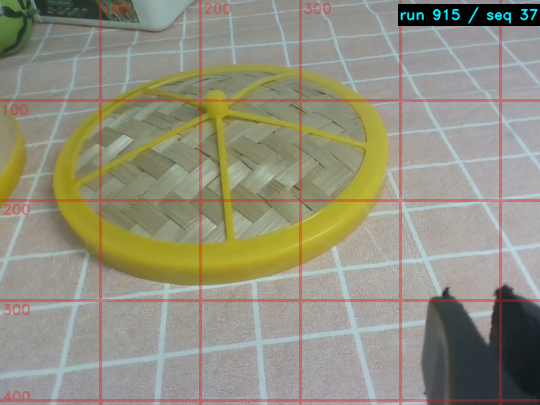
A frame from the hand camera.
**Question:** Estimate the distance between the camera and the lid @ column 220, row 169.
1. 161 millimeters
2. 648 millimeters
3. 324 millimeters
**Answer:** 3. 324 millimeters

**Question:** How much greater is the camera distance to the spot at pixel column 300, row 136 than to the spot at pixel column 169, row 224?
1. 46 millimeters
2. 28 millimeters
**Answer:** 1. 46 millimeters

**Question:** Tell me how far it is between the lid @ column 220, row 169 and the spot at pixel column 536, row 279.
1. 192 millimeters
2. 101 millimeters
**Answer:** 1. 192 millimeters

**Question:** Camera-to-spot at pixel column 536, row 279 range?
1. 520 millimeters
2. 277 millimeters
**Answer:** 2. 277 millimeters

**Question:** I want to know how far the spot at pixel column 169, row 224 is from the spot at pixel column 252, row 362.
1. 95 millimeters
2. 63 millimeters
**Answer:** 1. 95 millimeters

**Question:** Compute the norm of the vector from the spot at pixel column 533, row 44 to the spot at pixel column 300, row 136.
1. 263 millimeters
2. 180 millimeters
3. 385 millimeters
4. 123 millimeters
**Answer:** 1. 263 millimeters

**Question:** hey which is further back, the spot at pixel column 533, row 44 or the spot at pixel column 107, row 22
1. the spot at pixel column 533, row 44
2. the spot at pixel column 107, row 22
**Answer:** 2. the spot at pixel column 107, row 22

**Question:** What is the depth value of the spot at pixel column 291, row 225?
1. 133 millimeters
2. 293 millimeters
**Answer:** 2. 293 millimeters

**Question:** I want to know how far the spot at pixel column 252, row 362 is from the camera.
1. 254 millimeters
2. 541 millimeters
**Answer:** 1. 254 millimeters

